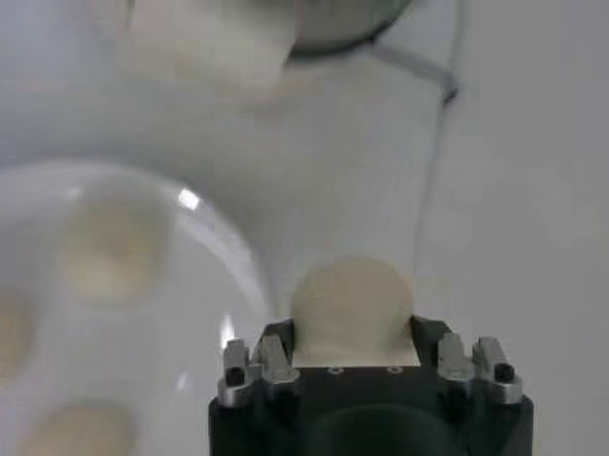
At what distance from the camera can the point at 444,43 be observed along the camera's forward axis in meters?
0.540

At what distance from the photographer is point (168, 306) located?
0.396 meters

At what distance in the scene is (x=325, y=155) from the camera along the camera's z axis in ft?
1.535

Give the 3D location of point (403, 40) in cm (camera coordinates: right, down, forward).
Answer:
(12.6, -23.8, 51.3)

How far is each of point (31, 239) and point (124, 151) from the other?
0.106 meters

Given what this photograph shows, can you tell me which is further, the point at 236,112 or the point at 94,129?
the point at 236,112

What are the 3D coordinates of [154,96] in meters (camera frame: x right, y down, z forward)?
(-0.141, -0.124, 0.398)

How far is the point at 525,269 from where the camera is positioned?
586mm

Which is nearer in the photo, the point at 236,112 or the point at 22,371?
the point at 22,371

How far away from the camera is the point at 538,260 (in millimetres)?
596

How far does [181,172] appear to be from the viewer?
16.00 inches

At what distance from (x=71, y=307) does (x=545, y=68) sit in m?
0.688

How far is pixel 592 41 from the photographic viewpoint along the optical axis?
2.074ft

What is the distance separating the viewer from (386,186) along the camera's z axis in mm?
499

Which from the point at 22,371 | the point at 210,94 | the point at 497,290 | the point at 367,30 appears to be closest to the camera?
the point at 367,30

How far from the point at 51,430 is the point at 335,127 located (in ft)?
1.311

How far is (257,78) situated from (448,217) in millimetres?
377

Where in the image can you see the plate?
(216, 255)
